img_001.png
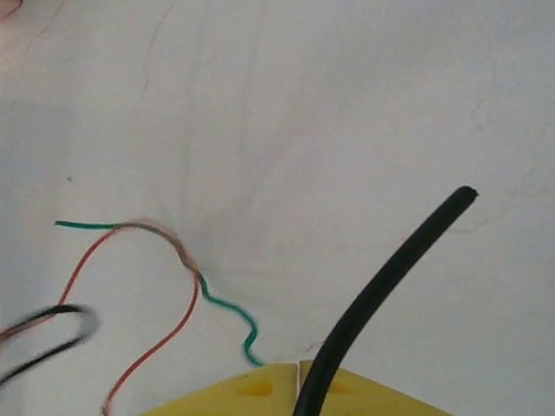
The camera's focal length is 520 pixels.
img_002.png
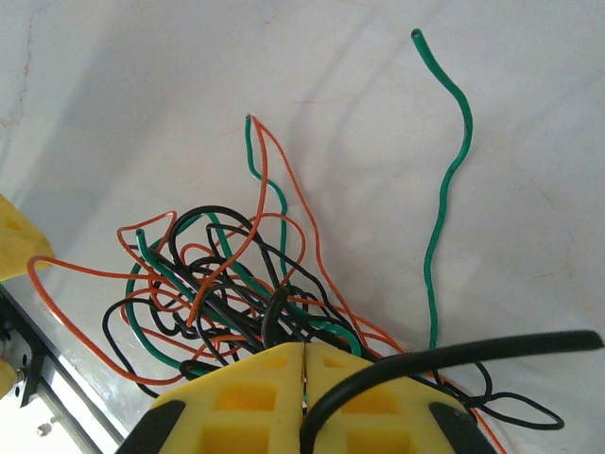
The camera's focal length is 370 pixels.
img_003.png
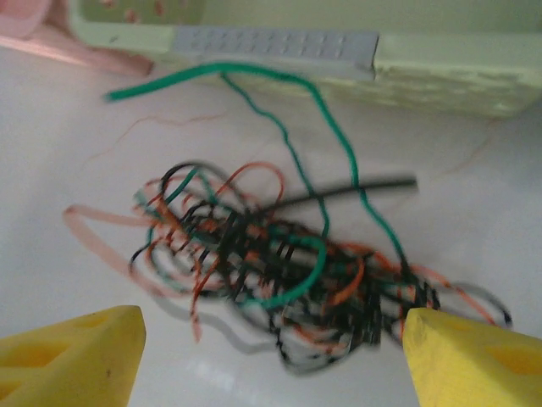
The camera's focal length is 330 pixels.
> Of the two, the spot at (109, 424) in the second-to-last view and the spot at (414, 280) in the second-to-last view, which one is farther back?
Looking at the spot at (109, 424) in the second-to-last view and the spot at (414, 280) in the second-to-last view, the one further back is the spot at (109, 424) in the second-to-last view.
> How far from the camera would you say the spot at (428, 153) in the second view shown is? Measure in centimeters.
The distance from the camera to the spot at (428, 153) in the second view shown is 15 cm.
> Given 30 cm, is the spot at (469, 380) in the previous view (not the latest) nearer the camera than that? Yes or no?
Yes
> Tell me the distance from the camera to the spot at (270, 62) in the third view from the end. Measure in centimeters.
From where the picture was taken, the spot at (270, 62) in the third view from the end is about 20 cm away.
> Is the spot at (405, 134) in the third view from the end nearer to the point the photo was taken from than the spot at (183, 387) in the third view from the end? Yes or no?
Yes
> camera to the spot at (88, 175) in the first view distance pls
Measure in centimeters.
The distance from the camera to the spot at (88, 175) in the first view is 31 cm.
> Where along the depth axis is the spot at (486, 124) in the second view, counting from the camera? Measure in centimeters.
Looking through the camera, the spot at (486, 124) in the second view is about 14 cm away.
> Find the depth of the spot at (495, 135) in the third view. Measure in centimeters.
The distance from the camera to the spot at (495, 135) in the third view is 16 cm.
